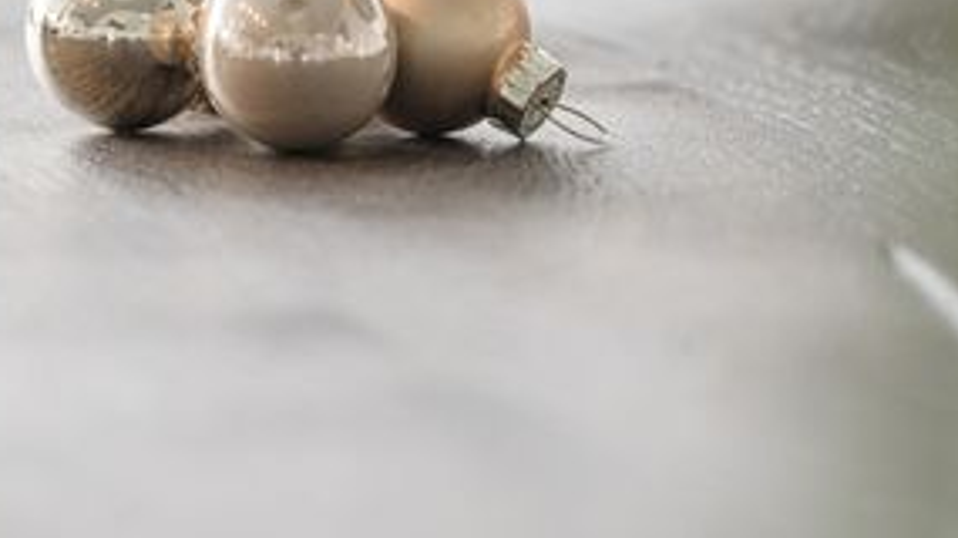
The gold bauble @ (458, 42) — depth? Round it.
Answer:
49cm.
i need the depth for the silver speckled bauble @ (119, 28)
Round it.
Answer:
49cm.
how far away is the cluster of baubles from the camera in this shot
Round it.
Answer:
48cm.
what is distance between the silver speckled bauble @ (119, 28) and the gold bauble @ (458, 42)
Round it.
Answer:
4cm.
